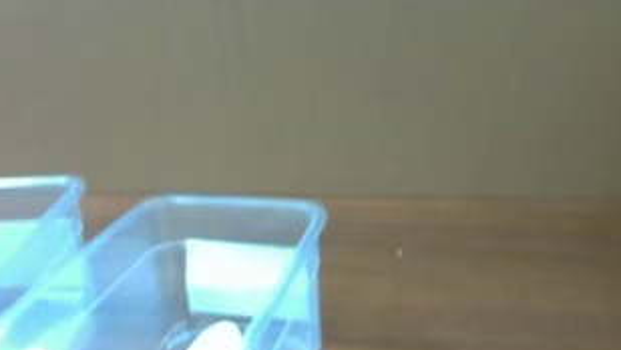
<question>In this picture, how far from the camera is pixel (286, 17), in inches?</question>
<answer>23.7 in</answer>
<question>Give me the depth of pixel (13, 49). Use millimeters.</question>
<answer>681 mm</answer>
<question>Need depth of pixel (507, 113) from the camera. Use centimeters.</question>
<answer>59.3 cm</answer>
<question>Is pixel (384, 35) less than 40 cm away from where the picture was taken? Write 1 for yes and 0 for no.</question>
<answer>0</answer>
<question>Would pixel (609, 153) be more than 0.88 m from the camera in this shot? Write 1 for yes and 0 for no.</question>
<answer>0</answer>
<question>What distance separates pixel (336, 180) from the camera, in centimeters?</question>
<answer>66.6 cm</answer>
